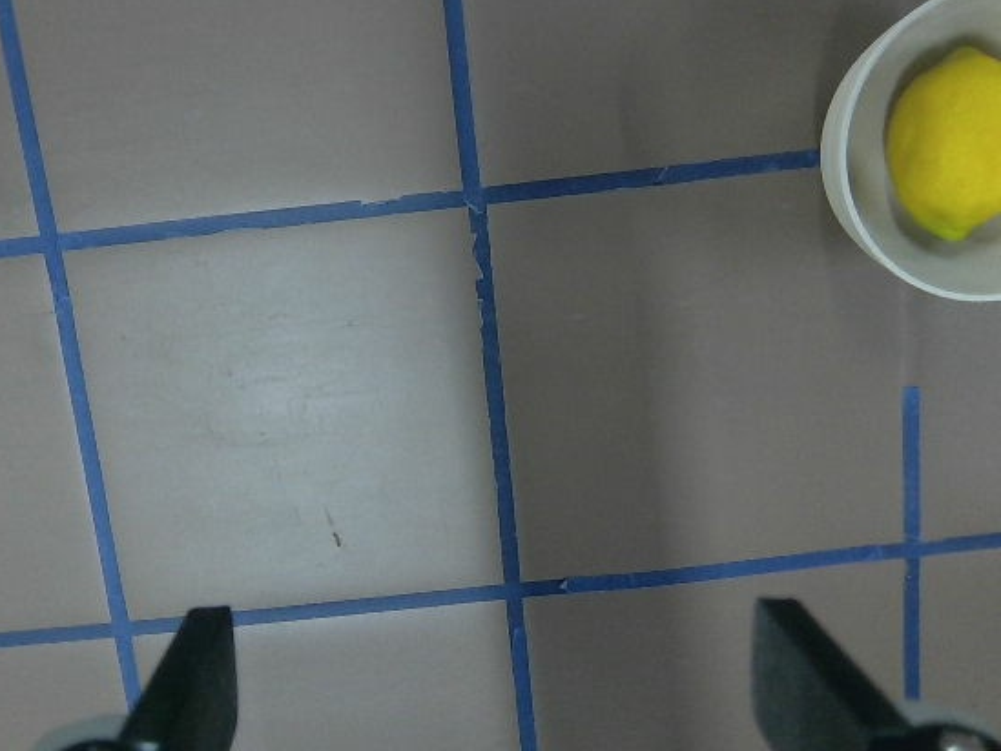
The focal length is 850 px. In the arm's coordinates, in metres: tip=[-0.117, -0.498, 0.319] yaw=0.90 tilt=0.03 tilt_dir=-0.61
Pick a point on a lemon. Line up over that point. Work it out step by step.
Lemon: pixel (947, 117)
Where the gripper would land: (447, 338)
Offset right in the picture ≈ 0.253 m
Offset up in the picture ≈ 0.113 m
Picture right, in the arm's axes = (cos(yaw), sin(yaw)) = (cos(0.90), sin(0.90)) = (0.622, 0.783)
Picture up, in the arm's axes = (-sin(yaw), cos(yaw)) = (-0.783, 0.622)
Move = offset right · picture right + offset up · picture up = 0.253 · (0.622, 0.783) + 0.113 · (-0.783, 0.622) = (0.069, 0.268) m
Target = tip + move = (-0.117, -0.498) + (0.069, 0.268) = (-0.048, -0.230) m
Distance to move = √(0.069² + 0.268²) = 0.277 m
Lined up to begin with (within 0.02 m)? 0.277 ≥ 0.02, so no
